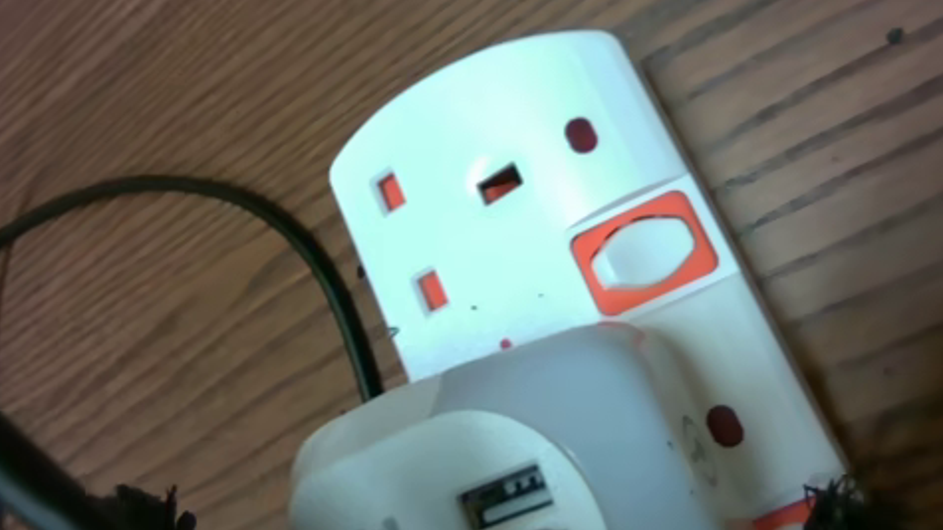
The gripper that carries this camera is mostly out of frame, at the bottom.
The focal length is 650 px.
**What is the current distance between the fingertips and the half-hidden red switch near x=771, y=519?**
1.7 in

